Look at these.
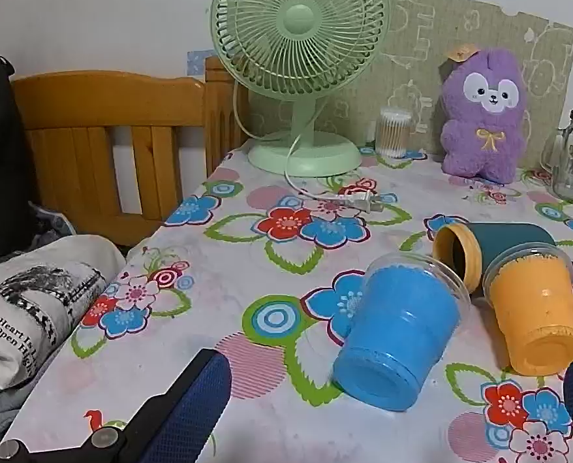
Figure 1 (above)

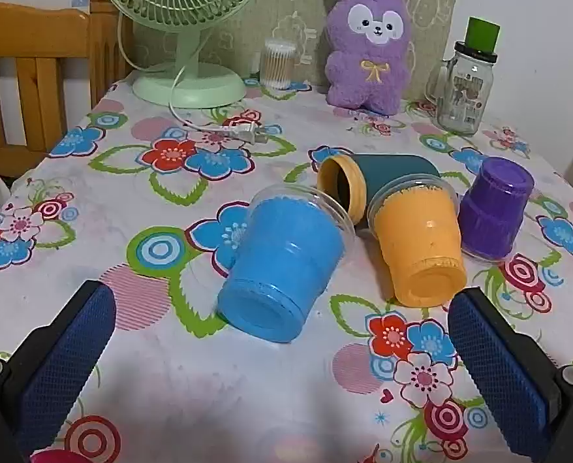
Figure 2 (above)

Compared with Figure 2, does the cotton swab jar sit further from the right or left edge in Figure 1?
left
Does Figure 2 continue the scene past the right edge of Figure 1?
yes
